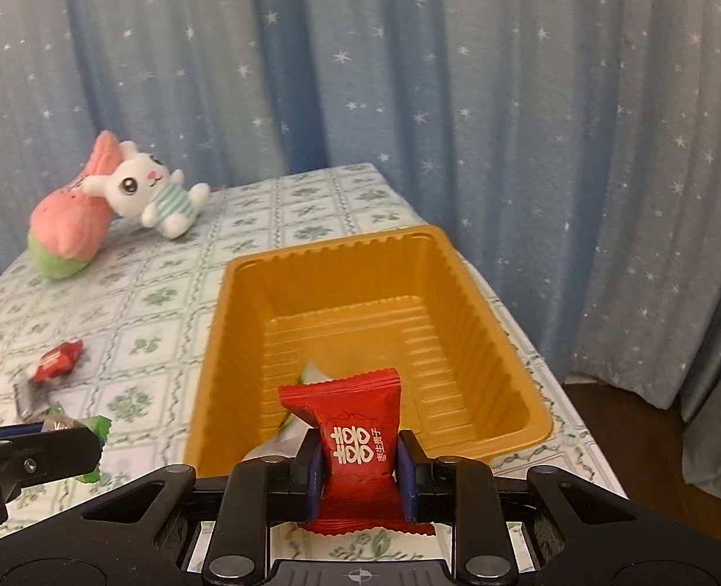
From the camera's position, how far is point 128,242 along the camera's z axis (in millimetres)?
677

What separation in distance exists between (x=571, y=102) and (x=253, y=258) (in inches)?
26.31

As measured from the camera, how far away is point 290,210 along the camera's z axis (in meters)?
0.673

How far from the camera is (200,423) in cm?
25.5

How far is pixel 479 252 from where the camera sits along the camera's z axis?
98.0 centimetres

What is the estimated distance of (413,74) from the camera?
2.619 ft

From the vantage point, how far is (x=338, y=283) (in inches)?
17.26

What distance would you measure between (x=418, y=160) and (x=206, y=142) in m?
0.459

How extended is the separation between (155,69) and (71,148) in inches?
12.17

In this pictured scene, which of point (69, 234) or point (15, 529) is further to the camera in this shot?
point (69, 234)

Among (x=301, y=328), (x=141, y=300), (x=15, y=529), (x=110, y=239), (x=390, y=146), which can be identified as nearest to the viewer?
(x=15, y=529)

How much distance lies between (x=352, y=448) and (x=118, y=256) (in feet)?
2.150

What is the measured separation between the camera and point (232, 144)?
32.22 inches

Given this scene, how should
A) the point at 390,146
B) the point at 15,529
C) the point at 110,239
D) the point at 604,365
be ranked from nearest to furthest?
the point at 15,529
the point at 110,239
the point at 390,146
the point at 604,365

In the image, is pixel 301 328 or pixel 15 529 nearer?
pixel 15 529

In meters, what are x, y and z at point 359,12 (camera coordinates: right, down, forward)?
(-0.002, -0.526, 0.697)

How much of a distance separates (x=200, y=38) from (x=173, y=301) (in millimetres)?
582

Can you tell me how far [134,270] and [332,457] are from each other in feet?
1.868

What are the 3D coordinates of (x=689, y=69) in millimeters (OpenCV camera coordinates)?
(721, -521, 671)

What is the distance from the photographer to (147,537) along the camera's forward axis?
57 mm

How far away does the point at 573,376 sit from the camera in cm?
126.5

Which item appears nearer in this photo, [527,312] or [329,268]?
[329,268]

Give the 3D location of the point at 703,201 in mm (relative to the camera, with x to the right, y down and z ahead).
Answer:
(819, -244, 799)
